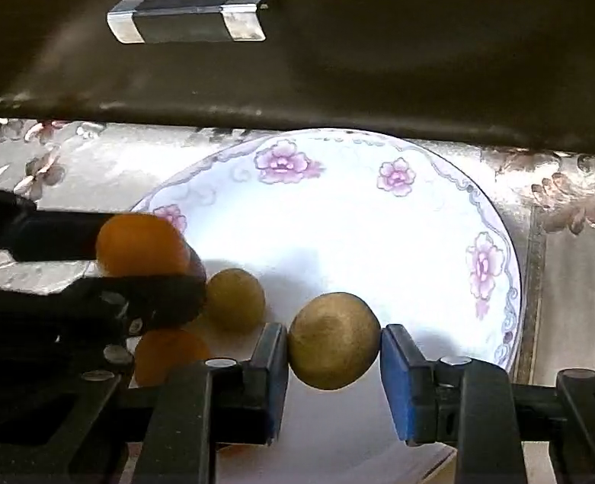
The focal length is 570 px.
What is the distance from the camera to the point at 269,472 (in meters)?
0.19

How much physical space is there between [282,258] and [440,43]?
0.393 ft

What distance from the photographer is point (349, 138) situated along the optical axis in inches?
10.11

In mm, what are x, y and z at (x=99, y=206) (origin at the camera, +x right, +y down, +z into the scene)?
(-116, -20, 315)

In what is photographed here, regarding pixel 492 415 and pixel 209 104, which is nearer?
pixel 492 415

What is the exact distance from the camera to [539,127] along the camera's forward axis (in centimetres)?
24.6

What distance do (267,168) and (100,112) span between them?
155mm

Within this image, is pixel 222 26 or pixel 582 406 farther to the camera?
pixel 222 26

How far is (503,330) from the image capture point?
0.18 meters

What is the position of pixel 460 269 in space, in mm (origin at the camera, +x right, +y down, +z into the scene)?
(64, 11, 216)

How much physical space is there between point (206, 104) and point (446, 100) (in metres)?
0.14

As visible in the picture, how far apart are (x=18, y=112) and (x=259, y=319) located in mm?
292

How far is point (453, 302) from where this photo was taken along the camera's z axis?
0.693 ft

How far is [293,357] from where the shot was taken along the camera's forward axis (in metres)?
0.14

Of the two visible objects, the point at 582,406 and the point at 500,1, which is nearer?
the point at 582,406

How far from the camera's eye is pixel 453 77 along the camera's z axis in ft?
0.80

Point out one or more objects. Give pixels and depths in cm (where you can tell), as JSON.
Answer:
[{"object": "brown round fruit", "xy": [334, 341], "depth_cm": 13.5}, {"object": "small orange fruit", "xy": [171, 353]}, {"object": "white floral plate", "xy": [369, 213], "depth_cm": 25.2}, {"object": "small brown fruit", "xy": [235, 299], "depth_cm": 22.5}]

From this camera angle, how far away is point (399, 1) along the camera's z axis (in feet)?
0.74
